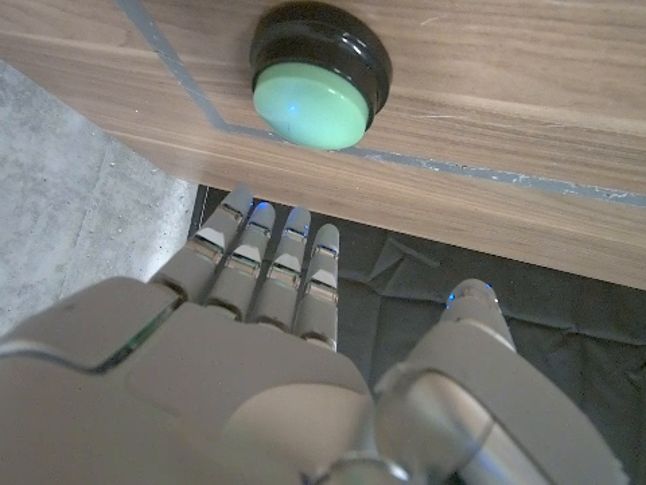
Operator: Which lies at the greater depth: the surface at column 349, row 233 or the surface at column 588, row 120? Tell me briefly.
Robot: Looks like the surface at column 349, row 233.
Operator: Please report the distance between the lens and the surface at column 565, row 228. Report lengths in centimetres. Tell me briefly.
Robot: 32.7 cm.
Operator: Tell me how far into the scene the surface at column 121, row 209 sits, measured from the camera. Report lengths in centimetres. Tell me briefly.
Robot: Close to 46.9 cm.
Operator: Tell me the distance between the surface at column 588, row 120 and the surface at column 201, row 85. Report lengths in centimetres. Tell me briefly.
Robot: Roughly 25.0 cm.
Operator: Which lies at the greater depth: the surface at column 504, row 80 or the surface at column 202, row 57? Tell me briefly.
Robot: I'd go with the surface at column 202, row 57.
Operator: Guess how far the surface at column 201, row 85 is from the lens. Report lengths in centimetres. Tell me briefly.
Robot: That's 23.2 cm.
